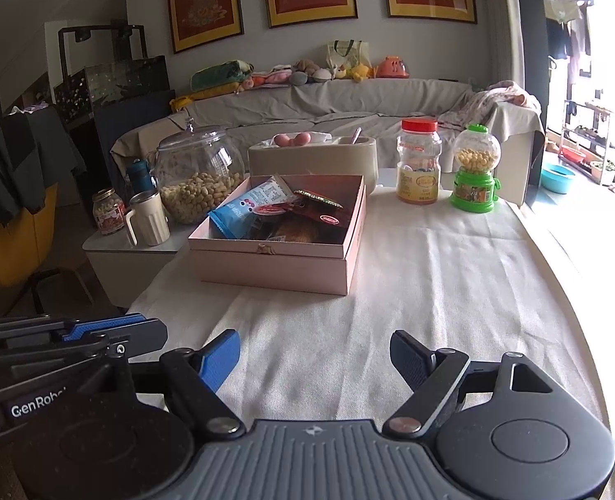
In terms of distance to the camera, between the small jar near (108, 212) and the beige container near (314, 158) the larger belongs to the small jar.
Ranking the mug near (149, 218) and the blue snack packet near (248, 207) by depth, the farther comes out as the mug.
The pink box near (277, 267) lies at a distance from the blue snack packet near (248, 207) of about 129 millimeters.
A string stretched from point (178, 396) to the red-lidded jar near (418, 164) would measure 513 millimeters.
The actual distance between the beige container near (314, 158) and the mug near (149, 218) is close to 486 millimeters.
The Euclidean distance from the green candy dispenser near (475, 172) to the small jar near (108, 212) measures 1045 millimeters.
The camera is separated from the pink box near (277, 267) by 345 millimeters.
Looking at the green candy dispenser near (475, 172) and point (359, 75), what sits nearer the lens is the green candy dispenser near (475, 172).
